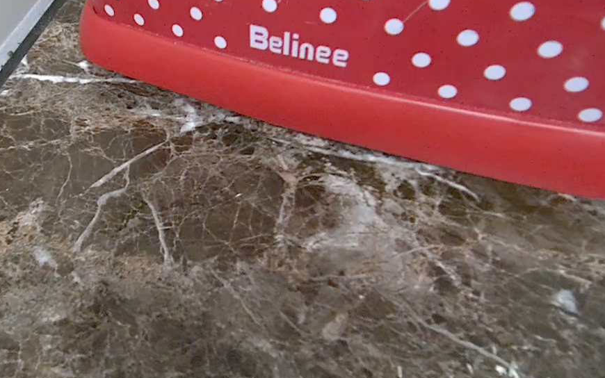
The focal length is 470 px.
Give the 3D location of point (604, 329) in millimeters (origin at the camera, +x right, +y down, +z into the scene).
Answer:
(100, 44, 206)

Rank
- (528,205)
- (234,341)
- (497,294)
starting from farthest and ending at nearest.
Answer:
(528,205)
(497,294)
(234,341)

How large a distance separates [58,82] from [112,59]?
0.049 metres

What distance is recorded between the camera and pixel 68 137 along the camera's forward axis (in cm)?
23.6

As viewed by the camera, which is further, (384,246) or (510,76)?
(384,246)

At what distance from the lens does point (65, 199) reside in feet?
0.699

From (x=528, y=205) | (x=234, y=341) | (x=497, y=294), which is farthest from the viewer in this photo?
(x=528, y=205)

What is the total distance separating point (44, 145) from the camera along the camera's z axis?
231mm

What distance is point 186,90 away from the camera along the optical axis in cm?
24.0

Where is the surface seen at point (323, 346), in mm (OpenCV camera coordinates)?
(5, 54, 190)

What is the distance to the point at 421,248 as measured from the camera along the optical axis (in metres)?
0.218

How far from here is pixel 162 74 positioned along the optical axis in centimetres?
23.7

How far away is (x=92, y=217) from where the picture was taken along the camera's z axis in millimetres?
209

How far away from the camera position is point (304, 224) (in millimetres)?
218

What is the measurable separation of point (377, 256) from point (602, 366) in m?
0.075

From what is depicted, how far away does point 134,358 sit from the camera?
0.177m

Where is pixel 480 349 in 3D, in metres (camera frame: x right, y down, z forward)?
(0.058, 0.052, 0.197)

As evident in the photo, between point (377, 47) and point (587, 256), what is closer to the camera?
point (377, 47)

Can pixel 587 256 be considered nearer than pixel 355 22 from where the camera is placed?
No

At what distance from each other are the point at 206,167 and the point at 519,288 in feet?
0.441

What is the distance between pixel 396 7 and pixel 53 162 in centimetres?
17.6

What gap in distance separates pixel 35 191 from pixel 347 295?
155 mm

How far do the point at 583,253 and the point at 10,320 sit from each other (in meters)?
0.232
